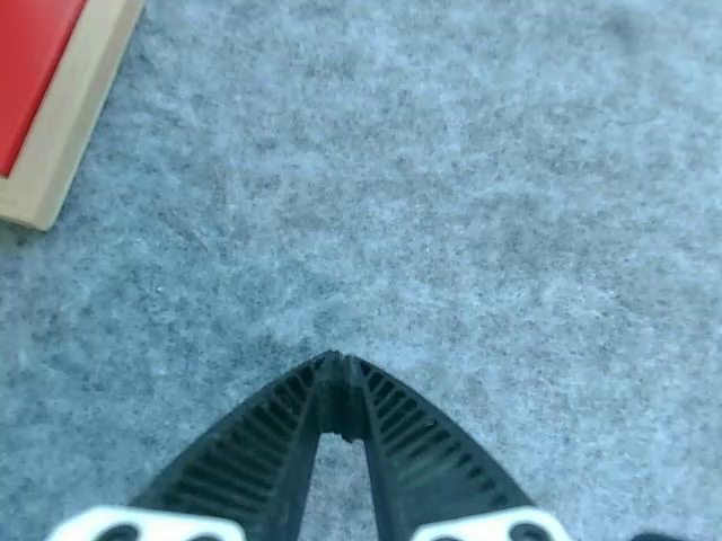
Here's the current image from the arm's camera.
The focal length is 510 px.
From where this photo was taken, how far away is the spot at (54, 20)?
13.9 centimeters.
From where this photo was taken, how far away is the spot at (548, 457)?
13.3 centimeters.
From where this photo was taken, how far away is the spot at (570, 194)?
14.4 centimeters.
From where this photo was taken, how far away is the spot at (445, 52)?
15.1 centimeters.
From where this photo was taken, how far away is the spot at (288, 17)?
15.1 centimeters.
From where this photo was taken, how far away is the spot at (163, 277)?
13.8 centimeters.
